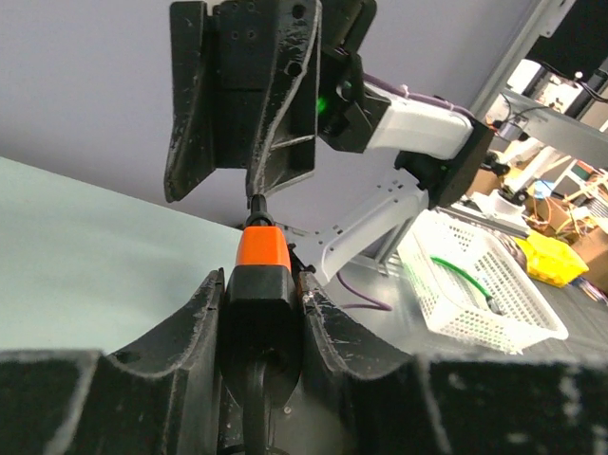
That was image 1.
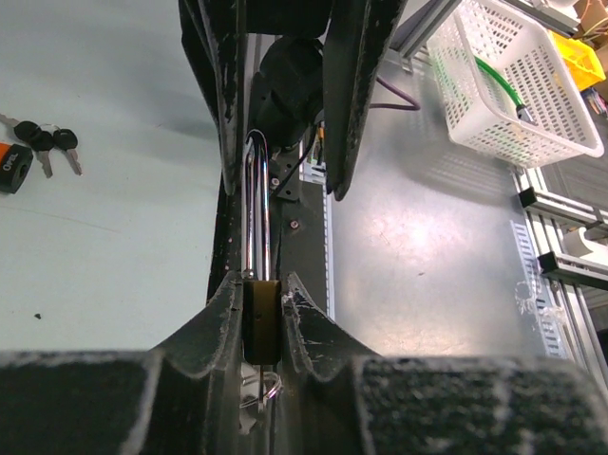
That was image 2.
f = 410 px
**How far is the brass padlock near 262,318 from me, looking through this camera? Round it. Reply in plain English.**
Looks like 12cm.

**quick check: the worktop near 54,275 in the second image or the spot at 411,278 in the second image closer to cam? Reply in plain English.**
It looks like the worktop near 54,275 in the second image is nearer.

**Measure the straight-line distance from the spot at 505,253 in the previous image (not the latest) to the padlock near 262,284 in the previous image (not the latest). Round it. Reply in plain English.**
Just about 98cm.

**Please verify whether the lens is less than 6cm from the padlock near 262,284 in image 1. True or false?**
False

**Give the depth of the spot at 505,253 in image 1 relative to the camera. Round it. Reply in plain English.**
97cm or so.

